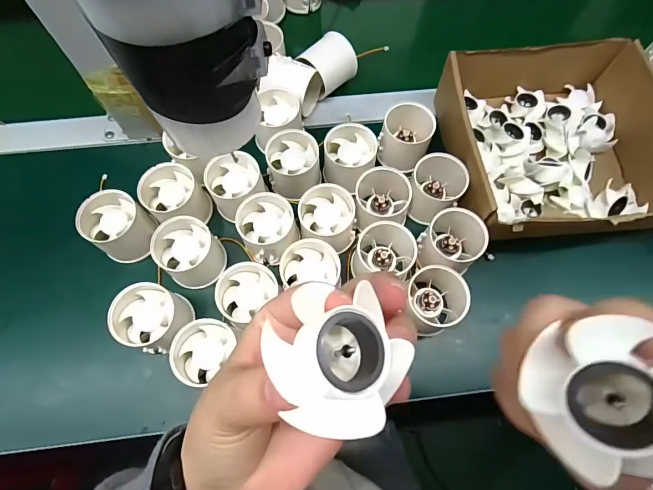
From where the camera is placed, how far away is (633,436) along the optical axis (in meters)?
0.102

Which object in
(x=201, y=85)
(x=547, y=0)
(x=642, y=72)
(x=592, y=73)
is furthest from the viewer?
(x=547, y=0)

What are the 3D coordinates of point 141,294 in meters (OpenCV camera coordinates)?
(-0.157, 0.041, 0.317)

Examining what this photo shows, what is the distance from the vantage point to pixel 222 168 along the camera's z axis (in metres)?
0.365

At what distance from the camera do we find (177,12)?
0.423 ft

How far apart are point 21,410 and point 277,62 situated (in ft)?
1.356

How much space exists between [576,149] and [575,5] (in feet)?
4.116

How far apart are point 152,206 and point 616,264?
18.57 inches

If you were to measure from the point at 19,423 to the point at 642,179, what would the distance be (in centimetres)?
63.9

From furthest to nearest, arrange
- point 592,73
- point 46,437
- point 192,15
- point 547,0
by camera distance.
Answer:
point 547,0
point 592,73
point 46,437
point 192,15

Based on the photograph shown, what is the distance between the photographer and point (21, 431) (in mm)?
332

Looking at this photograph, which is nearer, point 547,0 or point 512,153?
point 512,153

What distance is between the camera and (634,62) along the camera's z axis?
1.252 feet

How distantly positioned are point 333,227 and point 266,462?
219 mm

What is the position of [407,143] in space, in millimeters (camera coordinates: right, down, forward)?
(83, -104, 384)

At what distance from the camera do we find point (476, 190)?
1.119 feet

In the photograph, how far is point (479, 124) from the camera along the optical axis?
1.352 feet

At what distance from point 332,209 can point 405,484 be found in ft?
1.202

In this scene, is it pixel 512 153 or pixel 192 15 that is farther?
pixel 512 153

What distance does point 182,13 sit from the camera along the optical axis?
0.426 feet

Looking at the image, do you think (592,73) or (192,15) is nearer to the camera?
(192,15)

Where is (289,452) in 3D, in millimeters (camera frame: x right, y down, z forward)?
(-15, 85, 154)

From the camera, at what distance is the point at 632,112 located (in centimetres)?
38.8
